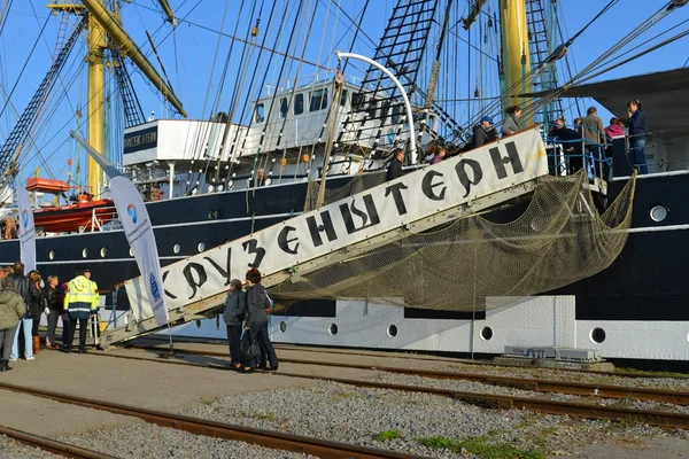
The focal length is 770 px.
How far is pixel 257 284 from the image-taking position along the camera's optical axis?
9695mm

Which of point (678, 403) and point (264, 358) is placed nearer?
point (678, 403)

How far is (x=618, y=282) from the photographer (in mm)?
10414

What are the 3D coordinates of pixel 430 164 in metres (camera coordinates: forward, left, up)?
(11.21, -1.25, 0.95)

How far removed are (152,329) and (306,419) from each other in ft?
18.8

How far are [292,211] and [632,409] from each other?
318 inches

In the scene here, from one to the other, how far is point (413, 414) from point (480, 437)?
1110mm

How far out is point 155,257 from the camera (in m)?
10.8

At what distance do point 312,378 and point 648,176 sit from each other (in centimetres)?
528

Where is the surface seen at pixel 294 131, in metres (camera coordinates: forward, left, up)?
(17.78, 1.16, 2.28)

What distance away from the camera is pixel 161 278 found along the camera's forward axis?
10875 millimetres

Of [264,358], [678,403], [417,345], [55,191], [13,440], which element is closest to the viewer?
[13,440]

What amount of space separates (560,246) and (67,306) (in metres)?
7.79

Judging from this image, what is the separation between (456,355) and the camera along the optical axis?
38.3 feet

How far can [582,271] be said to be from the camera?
405 inches

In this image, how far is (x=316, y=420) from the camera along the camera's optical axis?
6.83m

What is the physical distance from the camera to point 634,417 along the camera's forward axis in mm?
6625

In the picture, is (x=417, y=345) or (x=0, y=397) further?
(x=417, y=345)

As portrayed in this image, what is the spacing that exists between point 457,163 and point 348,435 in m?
4.83

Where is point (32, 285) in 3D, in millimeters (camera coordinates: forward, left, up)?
(11773, 4795, -857)

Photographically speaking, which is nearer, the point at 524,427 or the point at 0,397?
the point at 524,427

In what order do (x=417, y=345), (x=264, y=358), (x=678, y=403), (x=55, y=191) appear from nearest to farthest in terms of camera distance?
(x=678, y=403) → (x=264, y=358) → (x=417, y=345) → (x=55, y=191)

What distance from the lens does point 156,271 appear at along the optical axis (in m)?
10.8
